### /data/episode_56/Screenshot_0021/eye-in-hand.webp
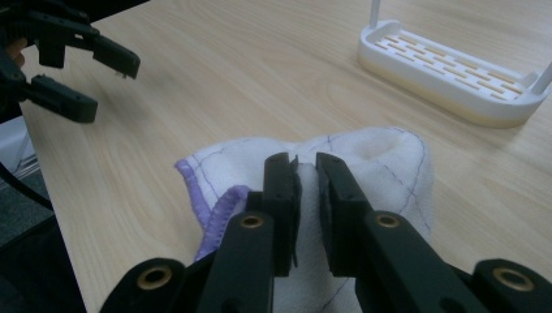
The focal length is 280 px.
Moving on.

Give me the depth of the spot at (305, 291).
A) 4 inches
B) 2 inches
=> A)
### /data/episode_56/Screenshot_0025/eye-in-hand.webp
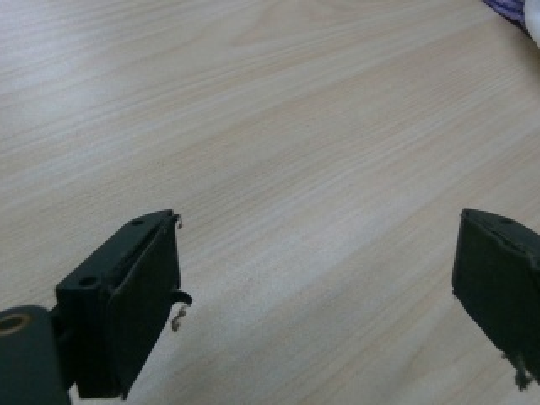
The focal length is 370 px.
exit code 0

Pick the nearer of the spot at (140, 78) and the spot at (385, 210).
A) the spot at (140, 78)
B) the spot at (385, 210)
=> B)
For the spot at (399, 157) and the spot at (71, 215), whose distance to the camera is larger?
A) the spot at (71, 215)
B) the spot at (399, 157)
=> B)
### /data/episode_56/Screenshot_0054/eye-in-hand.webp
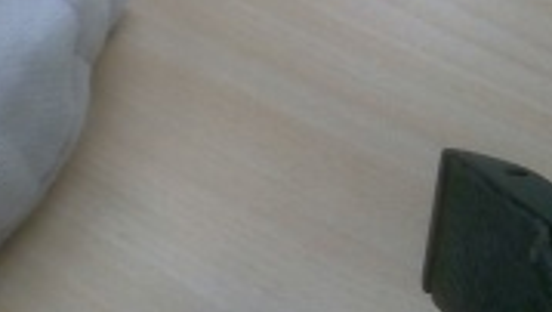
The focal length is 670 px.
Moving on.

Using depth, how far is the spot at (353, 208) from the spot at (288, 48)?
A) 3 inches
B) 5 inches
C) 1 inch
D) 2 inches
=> D)
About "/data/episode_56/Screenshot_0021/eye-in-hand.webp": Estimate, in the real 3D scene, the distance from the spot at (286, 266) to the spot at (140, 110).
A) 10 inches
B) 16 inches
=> A)
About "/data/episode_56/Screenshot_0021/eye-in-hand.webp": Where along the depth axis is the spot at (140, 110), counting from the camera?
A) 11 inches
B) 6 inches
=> A)
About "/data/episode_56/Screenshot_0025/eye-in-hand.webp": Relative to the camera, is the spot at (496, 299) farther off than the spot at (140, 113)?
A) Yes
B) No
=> B)
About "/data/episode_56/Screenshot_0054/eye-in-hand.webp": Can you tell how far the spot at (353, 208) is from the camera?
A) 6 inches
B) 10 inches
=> A)
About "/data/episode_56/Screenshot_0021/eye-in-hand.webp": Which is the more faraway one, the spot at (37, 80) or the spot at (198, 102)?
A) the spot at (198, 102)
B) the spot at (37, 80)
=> A)
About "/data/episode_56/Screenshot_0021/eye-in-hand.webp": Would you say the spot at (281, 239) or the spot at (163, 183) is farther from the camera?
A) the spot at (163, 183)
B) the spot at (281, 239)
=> A)
